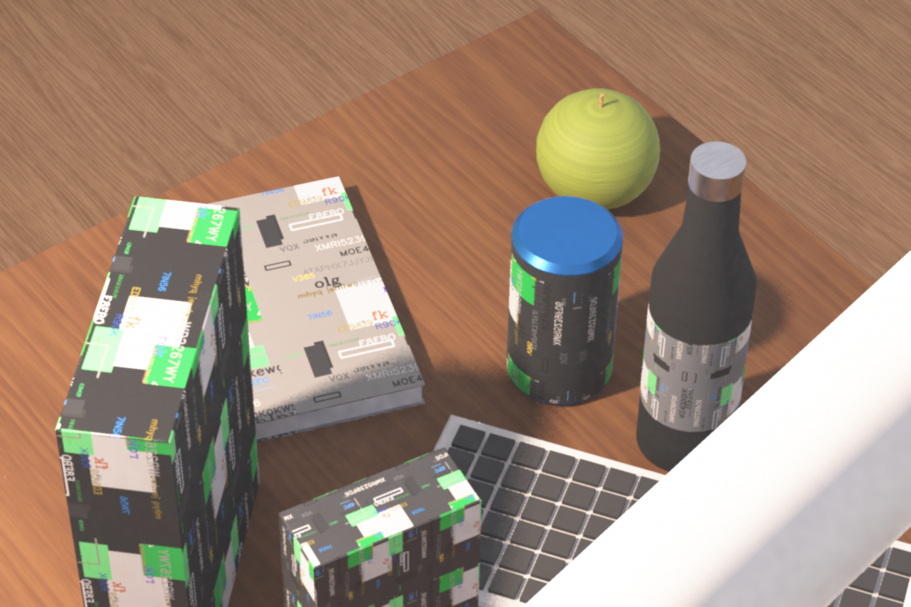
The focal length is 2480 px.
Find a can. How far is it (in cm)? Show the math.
Pixel: (563, 299)
Opposite edges: (560, 404), (568, 196)
Apparent size = √((568 - 560)² + (404 - 196)²) = 208 px
Actual size ≈ 13.3 cm
Depth = focal length × actual size / apparent size = 2480 × 13.3 / 208 = 158.6 cm
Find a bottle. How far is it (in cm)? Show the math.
Pixel: (697, 315)
Opposite edges: (649, 301), (752, 312)
Apparent size = √((752 - 649)² + (312 - 301)²) = 104 px
Actual size ≈ 5.9 cm
Depth = focal length × actual size / apparent size = 2480 × 5.9 / 104 = 140.7 cm
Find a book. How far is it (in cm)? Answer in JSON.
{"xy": [318, 315], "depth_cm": 155.3}
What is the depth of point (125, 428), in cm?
120.7
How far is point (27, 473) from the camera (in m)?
1.485
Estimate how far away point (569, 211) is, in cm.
147.1
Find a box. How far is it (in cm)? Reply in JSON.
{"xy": [164, 415], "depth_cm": 121.3}
